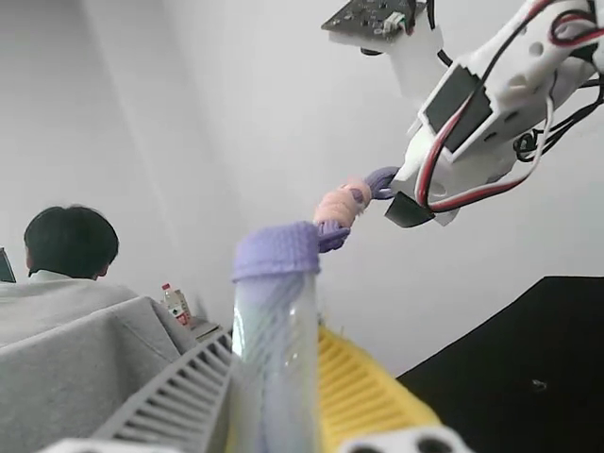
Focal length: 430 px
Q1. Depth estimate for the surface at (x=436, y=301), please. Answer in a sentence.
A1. Looking through the camera, the surface at (x=436, y=301) is about 1048 millimeters away.

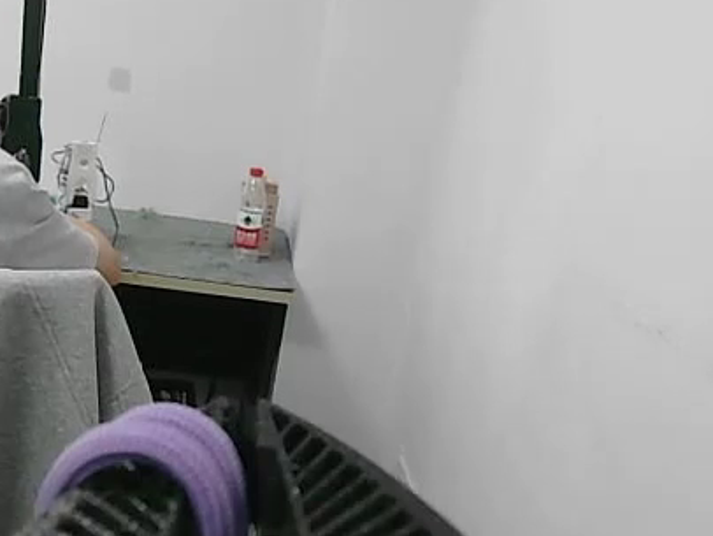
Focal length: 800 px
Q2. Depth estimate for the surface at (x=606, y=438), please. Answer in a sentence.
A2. Looking through the camera, the surface at (x=606, y=438) is about 927 millimeters away.

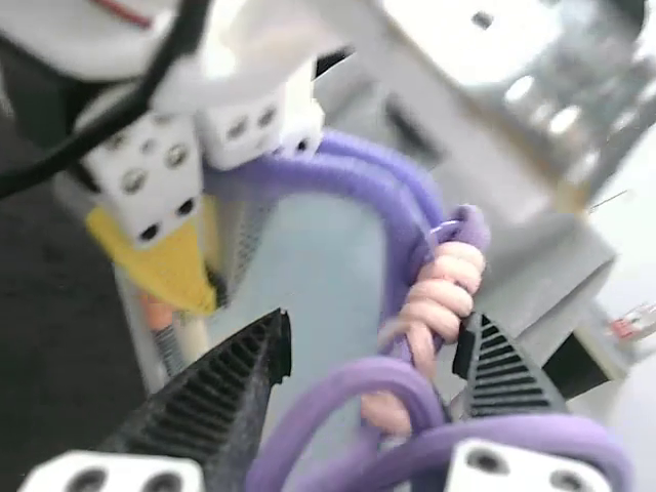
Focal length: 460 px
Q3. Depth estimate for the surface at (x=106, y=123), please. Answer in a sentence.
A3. Looking through the camera, the surface at (x=106, y=123) is about 80 millimeters away.

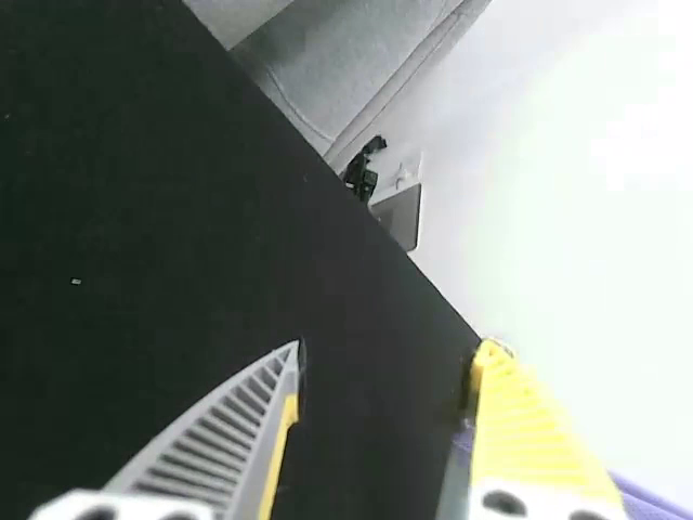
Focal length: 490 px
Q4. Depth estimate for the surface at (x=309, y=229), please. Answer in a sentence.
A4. Looking through the camera, the surface at (x=309, y=229) is about 372 millimeters away.

